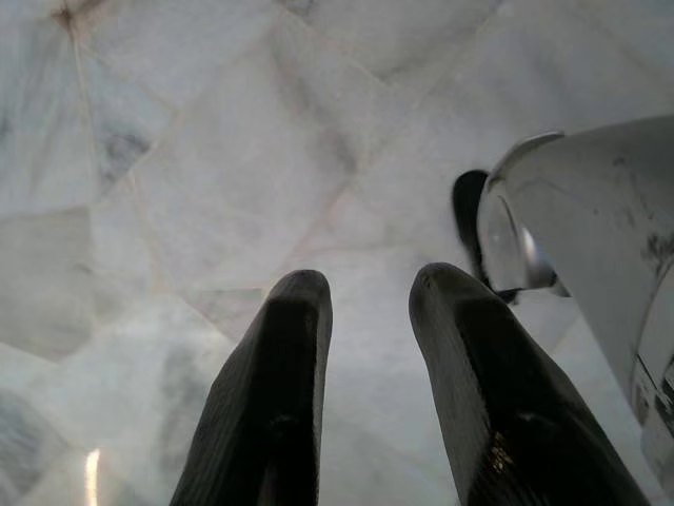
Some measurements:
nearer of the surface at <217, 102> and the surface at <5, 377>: surface at <217, 102>
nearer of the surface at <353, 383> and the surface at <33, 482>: surface at <353, 383>
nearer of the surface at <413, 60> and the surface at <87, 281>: surface at <413, 60>
